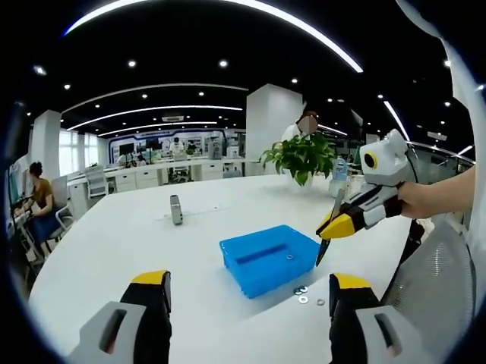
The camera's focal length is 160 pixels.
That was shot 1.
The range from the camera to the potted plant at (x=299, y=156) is 0.7 meters.
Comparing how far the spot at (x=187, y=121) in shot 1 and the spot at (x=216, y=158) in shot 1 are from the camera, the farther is the spot at (x=187, y=121) in shot 1.
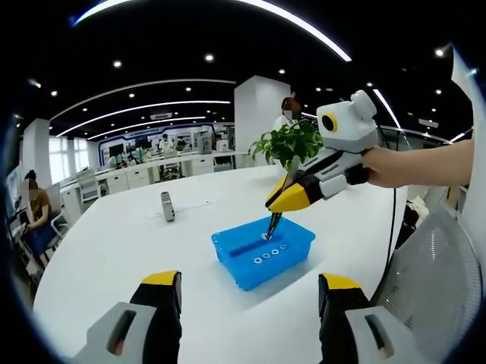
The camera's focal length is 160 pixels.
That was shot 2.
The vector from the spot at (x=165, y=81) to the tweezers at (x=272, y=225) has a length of 4.1 meters.
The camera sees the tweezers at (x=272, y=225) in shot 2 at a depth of 0.2 meters.
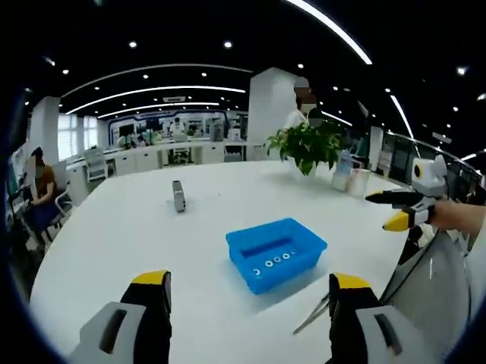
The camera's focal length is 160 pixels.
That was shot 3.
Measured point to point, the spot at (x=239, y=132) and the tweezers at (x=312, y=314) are 3.6 meters apart.
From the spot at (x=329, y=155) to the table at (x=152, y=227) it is 0.8 meters.
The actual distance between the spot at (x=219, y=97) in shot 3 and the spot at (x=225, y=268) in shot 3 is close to 5.9 meters.
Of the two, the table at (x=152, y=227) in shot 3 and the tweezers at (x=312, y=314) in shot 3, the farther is the table.
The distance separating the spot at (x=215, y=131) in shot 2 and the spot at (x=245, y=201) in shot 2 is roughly 5.1 meters.
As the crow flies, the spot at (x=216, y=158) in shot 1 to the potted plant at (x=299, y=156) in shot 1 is 2.9 meters.
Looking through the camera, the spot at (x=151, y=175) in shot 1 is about 2.2 meters away.
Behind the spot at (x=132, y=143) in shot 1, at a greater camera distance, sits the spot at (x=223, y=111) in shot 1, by 1.1 meters.
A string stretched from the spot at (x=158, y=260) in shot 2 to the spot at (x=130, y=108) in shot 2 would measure 5.2 meters.
